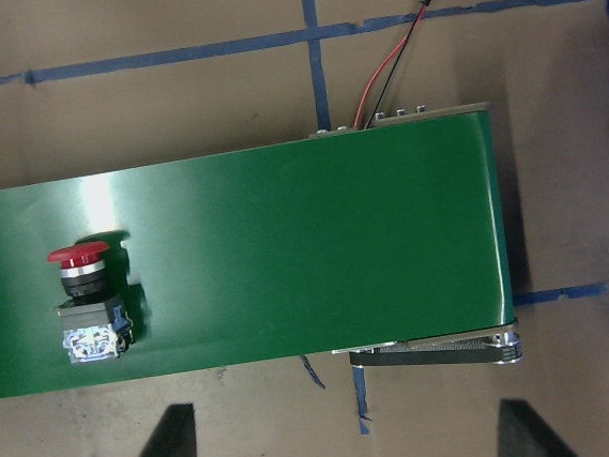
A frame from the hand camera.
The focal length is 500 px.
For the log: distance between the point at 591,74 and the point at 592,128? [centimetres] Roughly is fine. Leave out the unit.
4
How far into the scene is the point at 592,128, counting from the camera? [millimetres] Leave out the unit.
402
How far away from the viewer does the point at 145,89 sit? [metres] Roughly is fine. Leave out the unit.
0.41
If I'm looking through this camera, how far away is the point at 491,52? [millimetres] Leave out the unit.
398
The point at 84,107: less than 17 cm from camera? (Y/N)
N
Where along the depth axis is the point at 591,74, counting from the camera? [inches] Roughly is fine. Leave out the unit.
16
